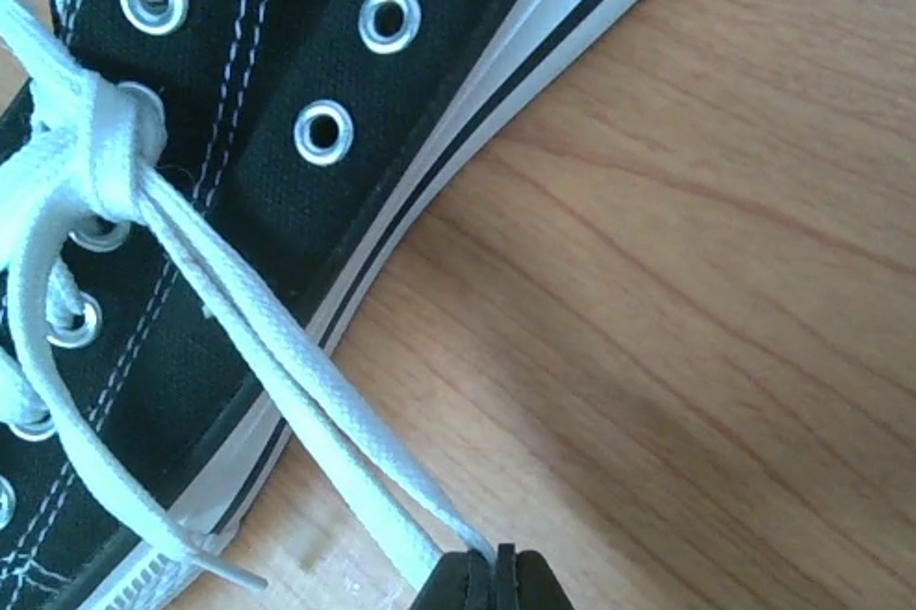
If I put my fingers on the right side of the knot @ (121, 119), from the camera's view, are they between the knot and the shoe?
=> yes
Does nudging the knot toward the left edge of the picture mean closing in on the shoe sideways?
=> no
